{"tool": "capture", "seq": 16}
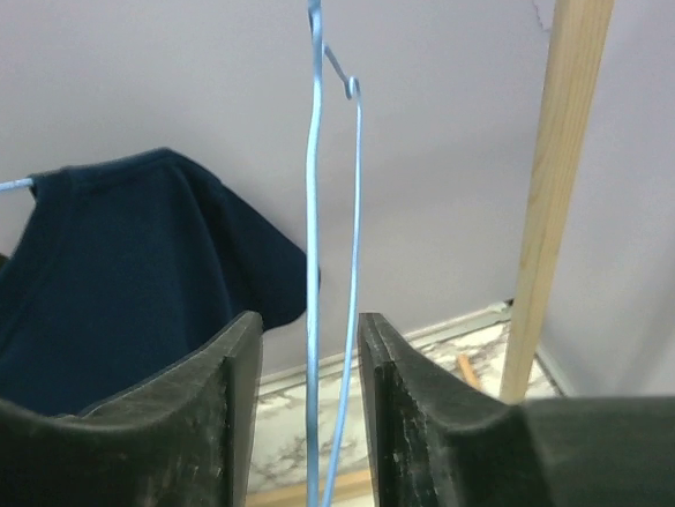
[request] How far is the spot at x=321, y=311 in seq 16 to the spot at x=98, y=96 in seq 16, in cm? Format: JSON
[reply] {"result_cm": 36.9}
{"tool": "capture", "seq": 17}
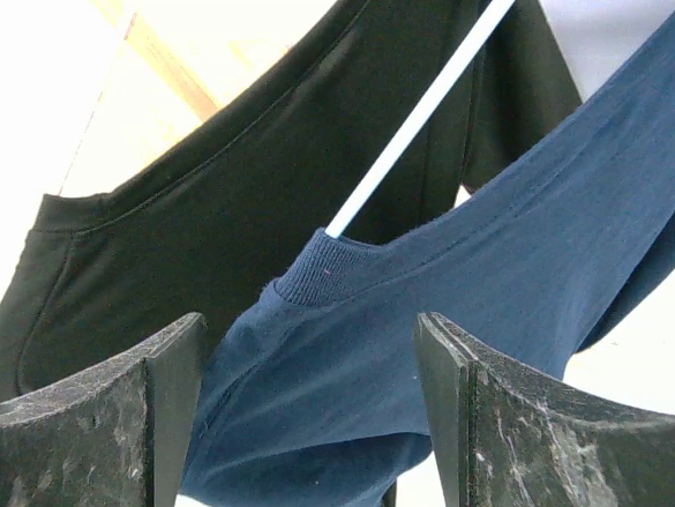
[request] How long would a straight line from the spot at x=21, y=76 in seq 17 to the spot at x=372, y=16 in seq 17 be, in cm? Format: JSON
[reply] {"result_cm": 58.9}
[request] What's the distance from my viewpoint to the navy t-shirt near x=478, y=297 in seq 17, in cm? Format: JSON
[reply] {"result_cm": 20.1}
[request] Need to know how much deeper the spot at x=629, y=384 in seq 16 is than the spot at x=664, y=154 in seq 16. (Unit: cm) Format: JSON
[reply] {"result_cm": 13.5}
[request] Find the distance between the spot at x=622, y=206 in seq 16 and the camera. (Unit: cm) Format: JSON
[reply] {"result_cm": 43.7}
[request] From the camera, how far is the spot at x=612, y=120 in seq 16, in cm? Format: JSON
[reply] {"result_cm": 41.5}
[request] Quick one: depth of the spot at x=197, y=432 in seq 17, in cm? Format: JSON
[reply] {"result_cm": 15.2}
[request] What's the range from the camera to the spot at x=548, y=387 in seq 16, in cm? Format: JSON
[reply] {"result_cm": 59.1}
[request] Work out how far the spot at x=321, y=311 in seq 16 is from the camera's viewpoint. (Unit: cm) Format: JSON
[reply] {"result_cm": 62.7}
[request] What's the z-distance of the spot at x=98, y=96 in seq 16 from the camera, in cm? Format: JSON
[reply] {"result_cm": 39.2}
